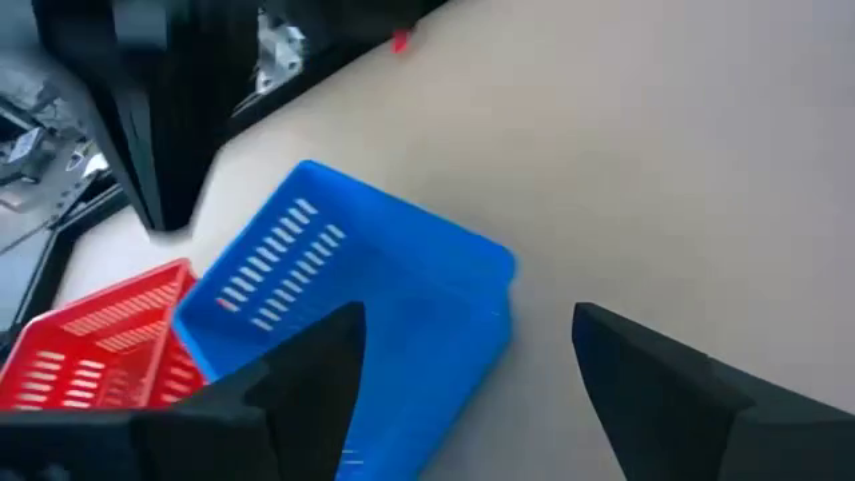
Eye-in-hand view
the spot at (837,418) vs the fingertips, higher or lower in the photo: lower
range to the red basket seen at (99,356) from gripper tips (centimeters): 33
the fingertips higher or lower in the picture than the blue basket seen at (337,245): lower
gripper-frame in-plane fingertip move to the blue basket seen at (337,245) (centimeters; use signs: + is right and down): [-7, 4]
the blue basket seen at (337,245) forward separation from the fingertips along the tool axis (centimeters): 16
